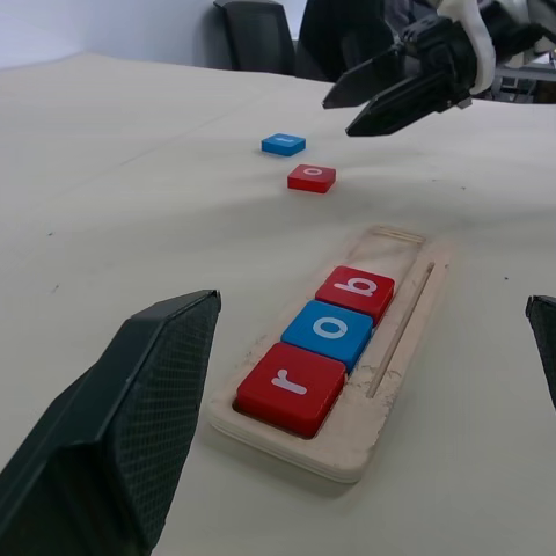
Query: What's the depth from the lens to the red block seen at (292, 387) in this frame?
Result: 14.8 cm
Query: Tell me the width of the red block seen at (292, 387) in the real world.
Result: 2.9 cm
